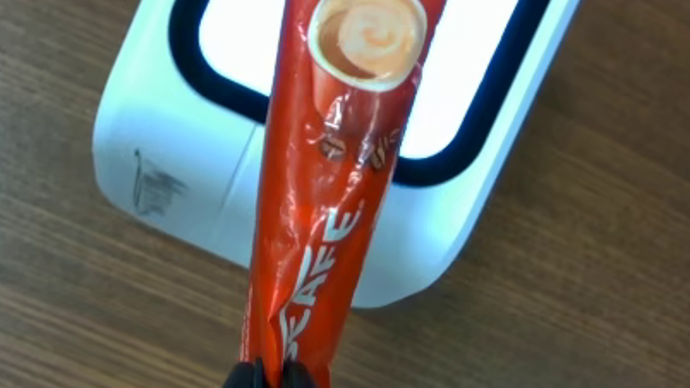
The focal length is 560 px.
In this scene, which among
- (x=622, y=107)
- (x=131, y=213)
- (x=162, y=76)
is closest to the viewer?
(x=162, y=76)

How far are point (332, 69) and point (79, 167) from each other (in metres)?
0.115

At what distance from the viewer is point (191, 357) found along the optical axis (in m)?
0.166

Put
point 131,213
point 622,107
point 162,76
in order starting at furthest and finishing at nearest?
point 622,107, point 131,213, point 162,76

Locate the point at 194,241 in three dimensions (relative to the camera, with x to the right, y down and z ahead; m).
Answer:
(-0.045, 0.014, 0.164)

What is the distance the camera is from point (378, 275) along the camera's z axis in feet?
0.454

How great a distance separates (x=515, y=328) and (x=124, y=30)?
168 mm

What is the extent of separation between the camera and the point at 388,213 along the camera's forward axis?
0.417ft

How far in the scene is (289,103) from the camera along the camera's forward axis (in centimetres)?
8.9

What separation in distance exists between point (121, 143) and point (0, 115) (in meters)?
0.071

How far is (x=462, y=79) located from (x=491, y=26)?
0.044ft

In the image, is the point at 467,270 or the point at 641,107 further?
the point at 641,107

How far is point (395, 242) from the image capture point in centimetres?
13.1

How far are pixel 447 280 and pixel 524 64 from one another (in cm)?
8.9

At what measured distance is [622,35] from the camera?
0.241m

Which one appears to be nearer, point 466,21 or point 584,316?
point 466,21

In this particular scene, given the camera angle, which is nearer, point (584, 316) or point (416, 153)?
point (416, 153)

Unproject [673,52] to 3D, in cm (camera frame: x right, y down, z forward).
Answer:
(13.4, -5.9, 24.7)

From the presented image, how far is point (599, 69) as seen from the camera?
234 millimetres

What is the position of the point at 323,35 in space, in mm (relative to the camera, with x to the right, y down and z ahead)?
(-4, -25, 86)

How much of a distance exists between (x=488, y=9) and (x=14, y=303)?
0.495 ft

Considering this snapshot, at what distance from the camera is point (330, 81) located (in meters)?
0.087

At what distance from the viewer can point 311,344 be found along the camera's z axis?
0.299 feet
